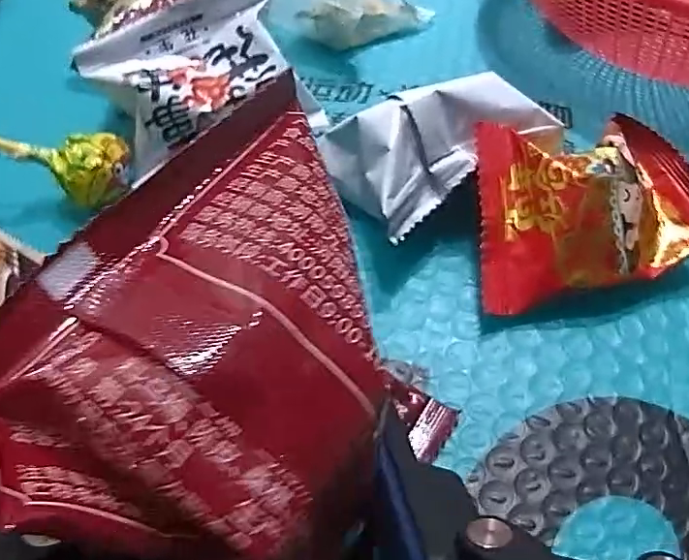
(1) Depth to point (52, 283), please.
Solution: 7.2 centimetres
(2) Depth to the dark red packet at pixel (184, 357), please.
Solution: 7.2 centimetres
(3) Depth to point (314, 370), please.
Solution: 8.3 centimetres
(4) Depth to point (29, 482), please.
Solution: 6.4 centimetres
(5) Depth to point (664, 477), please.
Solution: 12.4 centimetres
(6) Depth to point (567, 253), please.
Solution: 14.8 centimetres
